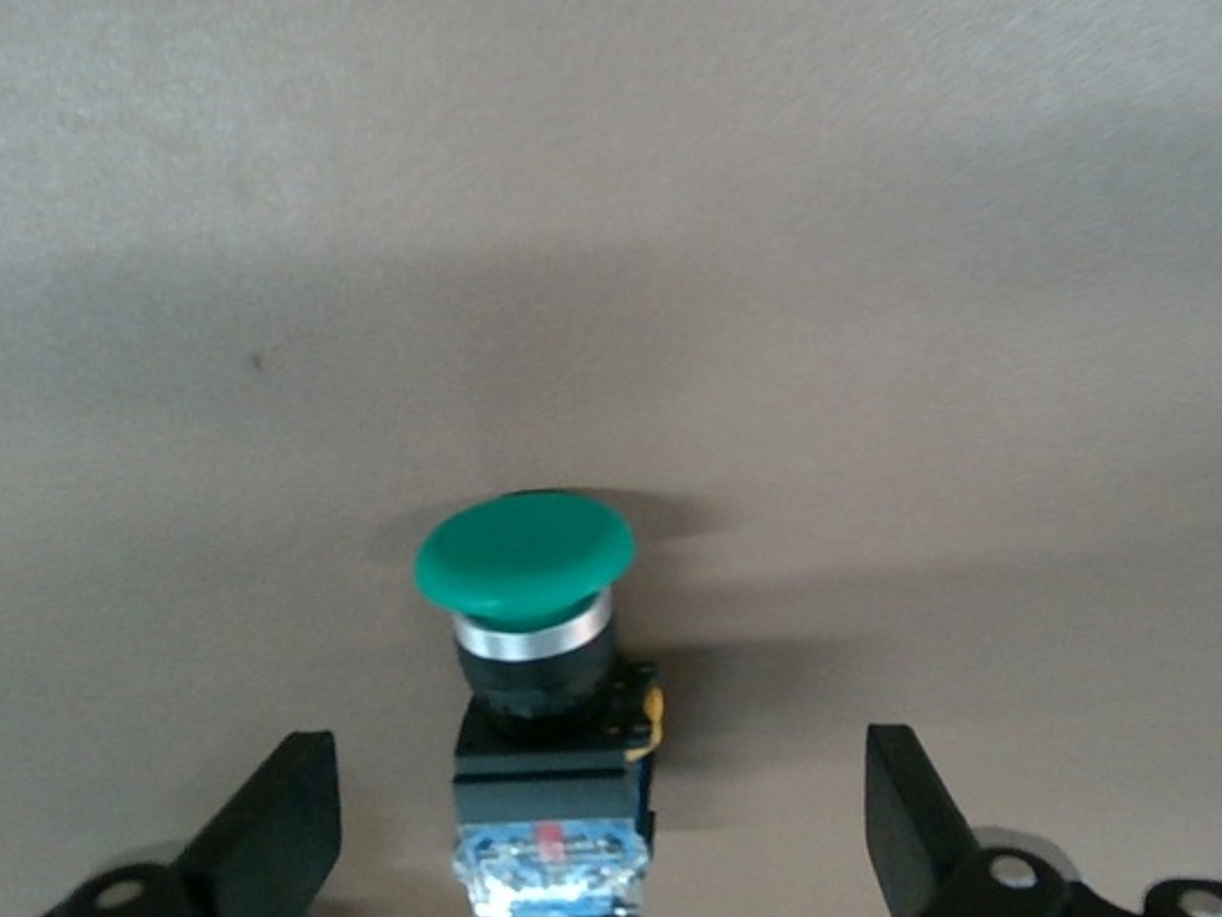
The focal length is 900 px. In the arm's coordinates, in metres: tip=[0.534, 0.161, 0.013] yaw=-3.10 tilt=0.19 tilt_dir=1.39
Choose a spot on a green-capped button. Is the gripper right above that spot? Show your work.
Green-capped button: at (532, 712)
Spot straight below the gripper: (607, 748)
Error right in the picture ≈ -0.013 m
Error up in the picture ≈ 0.010 m
Picture right, in the arm's axes = (cos(yaw), sin(yaw)) = (cos(-3.10), sin(-3.10)) = (-0.999, -0.042)
Picture up, in the arm's axes = (-sin(yaw), cos(yaw)) = (0.042, -0.999)
Move = error right × picture right + error up × picture up = -0.013 × (-0.999, -0.042) + 0.010 × (0.042, -0.999) = (0.013, -0.009) m
Target = tip + move = (0.534, 0.161) + (0.013, -0.009) = (0.547, 0.152) m
Length of the move = √(0.013² + (-0.009)²) = 0.016 m
Lined up (within 0.02 m)? 0.016 < 0.02, so yes
